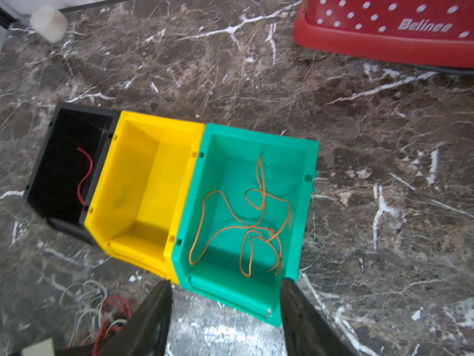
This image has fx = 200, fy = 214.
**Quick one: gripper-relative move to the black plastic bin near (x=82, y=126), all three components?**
23.7 centimetres to the left, 1.0 centimetres up and 26.3 centimetres forward

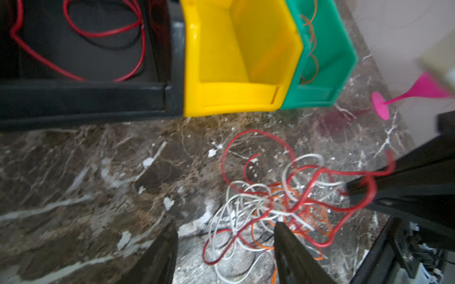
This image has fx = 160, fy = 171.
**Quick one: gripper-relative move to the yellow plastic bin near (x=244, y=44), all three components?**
2.6 centimetres to the right, 10.1 centimetres up and 19.6 centimetres forward

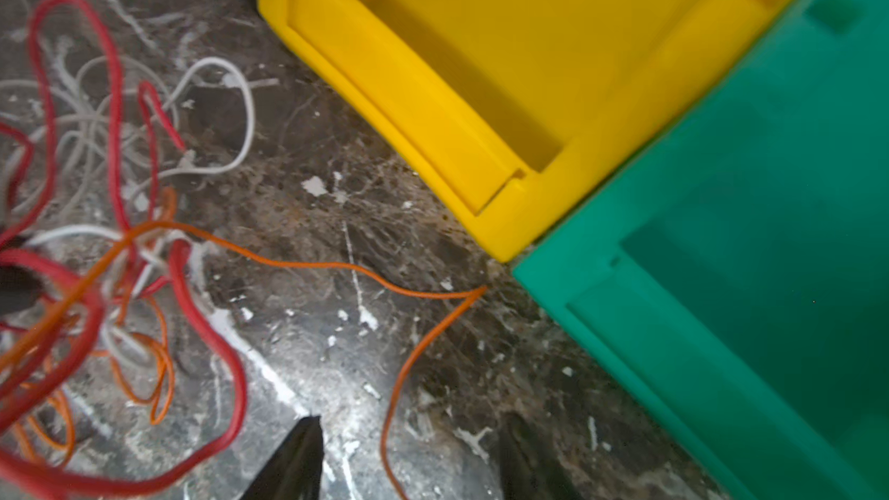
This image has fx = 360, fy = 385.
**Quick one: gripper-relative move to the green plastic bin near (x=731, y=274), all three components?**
10.8 centimetres to the right, 2.2 centimetres up and 4.0 centimetres forward

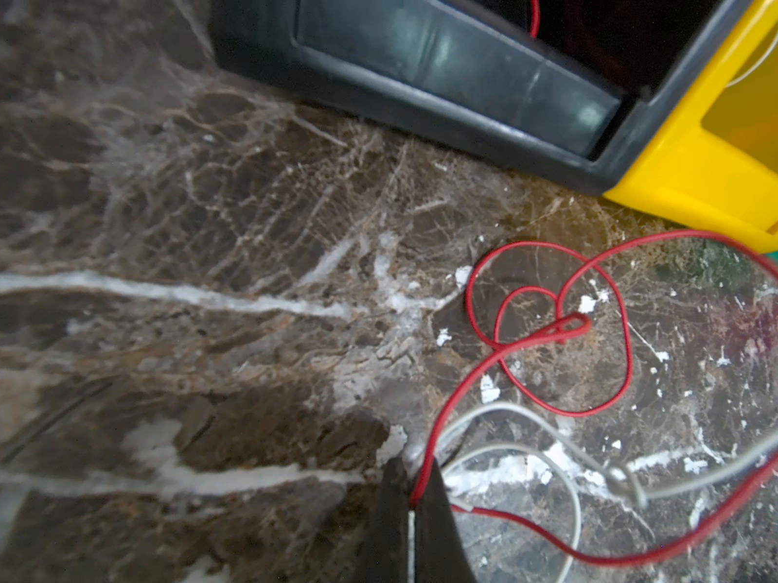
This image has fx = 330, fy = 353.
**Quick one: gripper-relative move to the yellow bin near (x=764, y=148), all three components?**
17.3 centimetres to the right, 7.4 centimetres up and 10.8 centimetres forward

